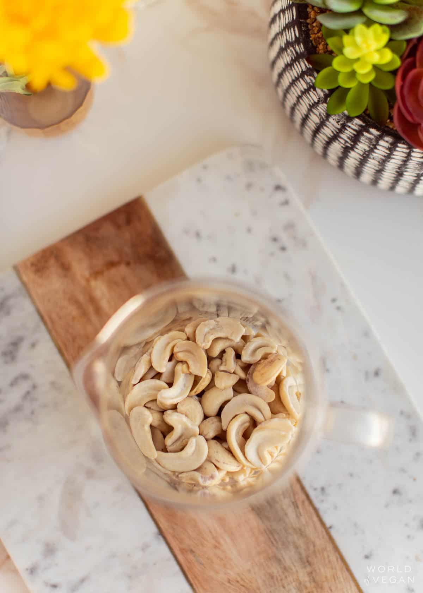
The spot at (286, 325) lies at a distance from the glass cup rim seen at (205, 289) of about 44 millimeters.
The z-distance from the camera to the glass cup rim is 421 millimeters.
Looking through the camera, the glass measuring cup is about 439 millimeters away.
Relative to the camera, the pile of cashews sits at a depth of 411 millimeters.
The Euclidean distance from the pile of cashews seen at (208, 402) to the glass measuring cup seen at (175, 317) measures 52 millimeters.
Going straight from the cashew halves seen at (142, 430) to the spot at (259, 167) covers 162 millimeters.
